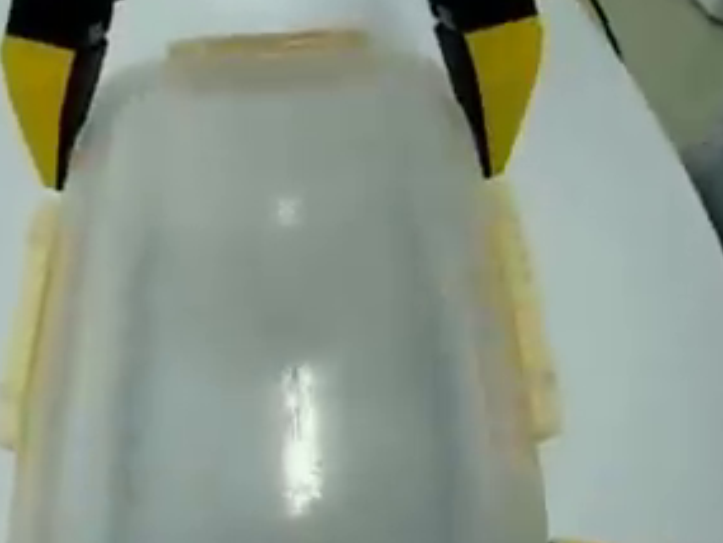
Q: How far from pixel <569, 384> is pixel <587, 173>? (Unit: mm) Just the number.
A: 103
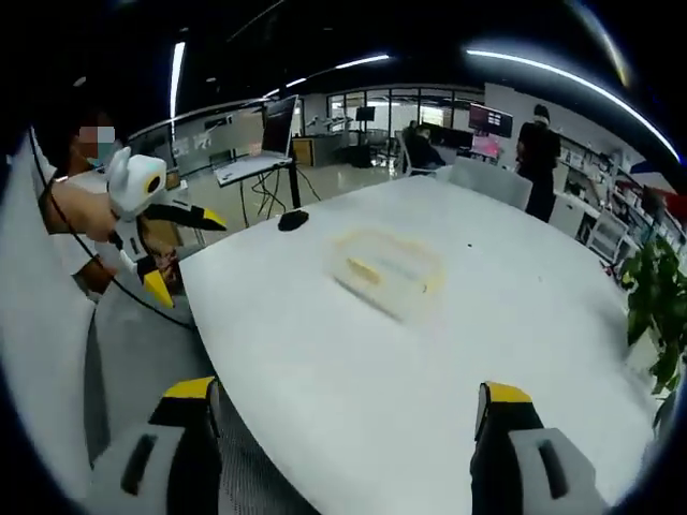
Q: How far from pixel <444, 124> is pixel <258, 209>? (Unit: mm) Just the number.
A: 3983
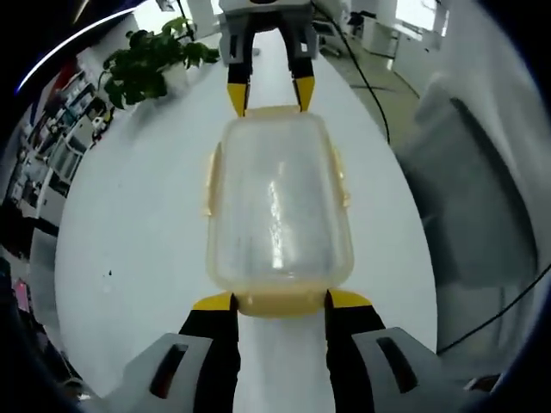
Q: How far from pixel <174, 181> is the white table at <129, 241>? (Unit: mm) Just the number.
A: 153
